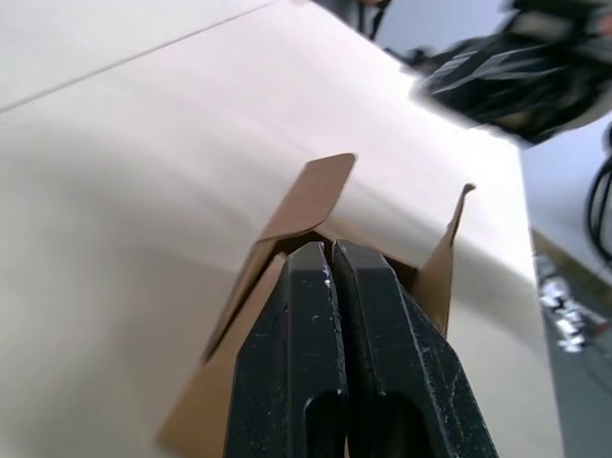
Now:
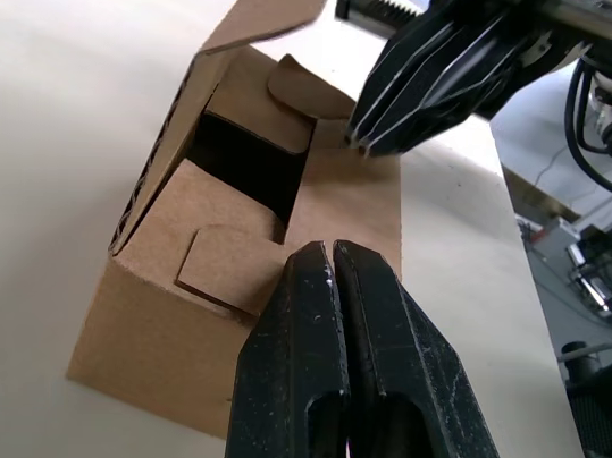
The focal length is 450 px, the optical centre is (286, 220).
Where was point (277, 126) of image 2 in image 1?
hidden
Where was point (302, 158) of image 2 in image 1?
hidden
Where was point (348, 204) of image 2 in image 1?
hidden
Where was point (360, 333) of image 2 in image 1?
on the gripper
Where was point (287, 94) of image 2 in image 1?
hidden
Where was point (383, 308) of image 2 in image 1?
on the gripper
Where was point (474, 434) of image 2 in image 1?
on the gripper
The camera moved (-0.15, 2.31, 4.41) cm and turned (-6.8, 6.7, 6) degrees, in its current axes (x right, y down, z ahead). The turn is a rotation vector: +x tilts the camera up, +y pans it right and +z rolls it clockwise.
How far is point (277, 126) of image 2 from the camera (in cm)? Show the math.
Same point in image 1: hidden, so can't triangulate
Estimated depth ≈ 13.0 cm
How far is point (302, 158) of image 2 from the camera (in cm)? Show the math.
Same point in image 1: hidden, so can't triangulate
Estimated depth ≈ 12.8 cm
